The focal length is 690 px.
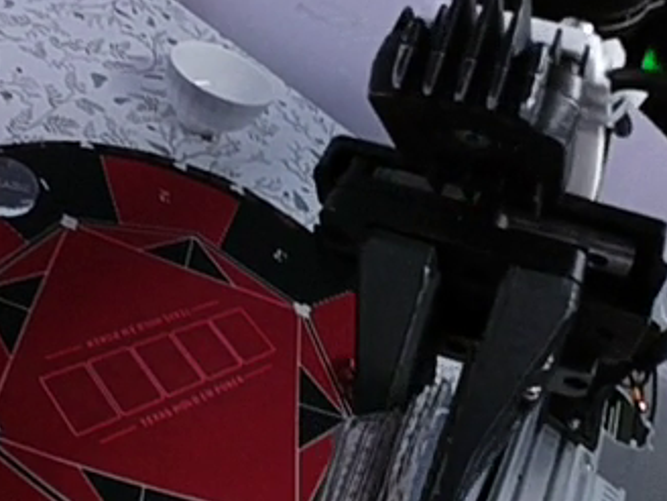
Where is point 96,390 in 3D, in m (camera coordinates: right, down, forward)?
(-0.154, 0.089, 0.425)

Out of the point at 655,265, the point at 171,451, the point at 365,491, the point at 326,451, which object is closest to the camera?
the point at 365,491

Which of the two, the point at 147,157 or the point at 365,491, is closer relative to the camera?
the point at 365,491

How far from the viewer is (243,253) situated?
23.63 inches

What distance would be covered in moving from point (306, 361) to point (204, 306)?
0.296 feet

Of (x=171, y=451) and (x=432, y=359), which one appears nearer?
(x=432, y=359)

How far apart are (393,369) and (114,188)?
0.469 m

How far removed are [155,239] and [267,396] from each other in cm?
16.3

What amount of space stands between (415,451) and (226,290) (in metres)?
0.443

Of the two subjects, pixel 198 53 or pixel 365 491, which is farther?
pixel 198 53

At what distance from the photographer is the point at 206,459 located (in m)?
0.428

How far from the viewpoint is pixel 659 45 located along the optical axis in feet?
0.760

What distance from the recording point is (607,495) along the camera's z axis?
0.591m

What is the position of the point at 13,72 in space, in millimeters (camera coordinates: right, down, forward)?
(-320, -174, 626)

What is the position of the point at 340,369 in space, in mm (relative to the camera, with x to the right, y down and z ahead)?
(5, 95, 552)

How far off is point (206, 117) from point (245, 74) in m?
0.078

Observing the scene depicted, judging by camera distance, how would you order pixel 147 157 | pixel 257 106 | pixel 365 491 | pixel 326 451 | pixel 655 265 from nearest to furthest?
1. pixel 365 491
2. pixel 655 265
3. pixel 326 451
4. pixel 147 157
5. pixel 257 106

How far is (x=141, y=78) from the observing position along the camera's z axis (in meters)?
0.737

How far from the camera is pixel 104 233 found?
0.531m

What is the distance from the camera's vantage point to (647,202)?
806mm

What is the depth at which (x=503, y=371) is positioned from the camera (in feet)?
0.515

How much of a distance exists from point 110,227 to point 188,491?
0.760 ft

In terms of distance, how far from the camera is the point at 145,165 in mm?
620
